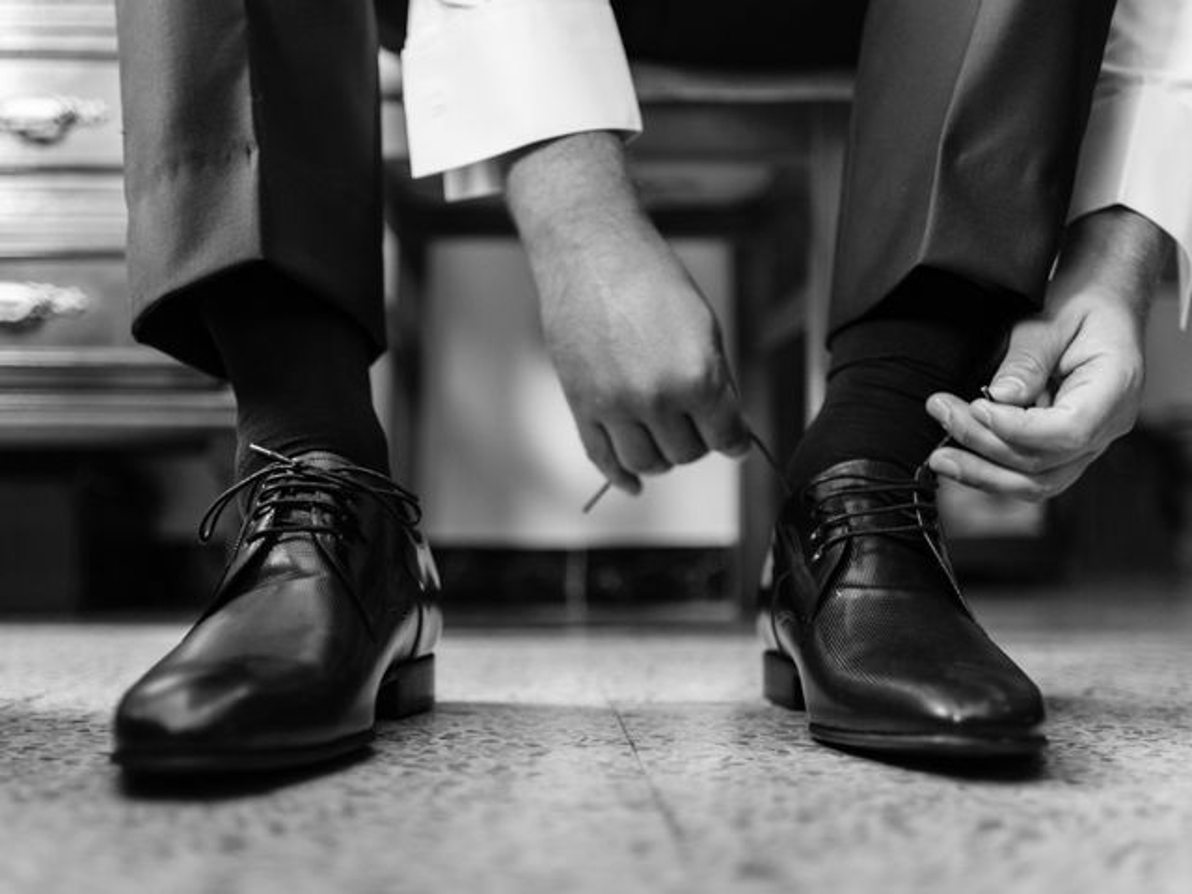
Estimate the distance that separates the black leather dress shoe located at column 295, row 630 and the dark dress sock located at column 904, row 371. Use a full sentence. -> Taking depth into account, the black leather dress shoe located at column 295, row 630 and the dark dress sock located at column 904, row 371 are 36cm apart.
What's the minimum gripper opening that fits around the dark dress sock located at column 904, row 371? Use a full sentence. -> A grasp on the dark dress sock located at column 904, row 371 requires a jaw opening of about 8cm.
How far does the black leather dress shoe located at column 295, row 630 lie from the point of view of this shot? Use a full sentence. -> Relative to the camera, the black leather dress shoe located at column 295, row 630 sits at a depth of 78cm.
